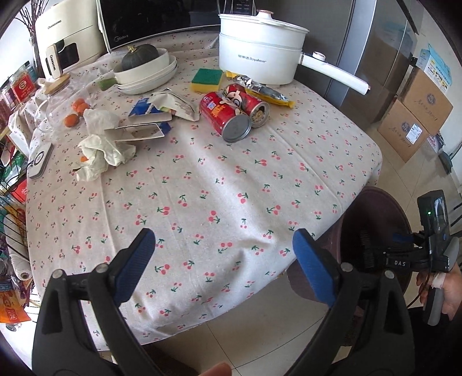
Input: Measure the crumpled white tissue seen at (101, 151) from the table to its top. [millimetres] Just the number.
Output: 66
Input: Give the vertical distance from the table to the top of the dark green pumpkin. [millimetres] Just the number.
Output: 110
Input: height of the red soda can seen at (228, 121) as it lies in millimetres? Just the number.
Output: 58
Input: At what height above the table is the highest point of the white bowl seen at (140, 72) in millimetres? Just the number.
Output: 82
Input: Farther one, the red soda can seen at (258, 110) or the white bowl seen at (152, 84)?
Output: white bowl
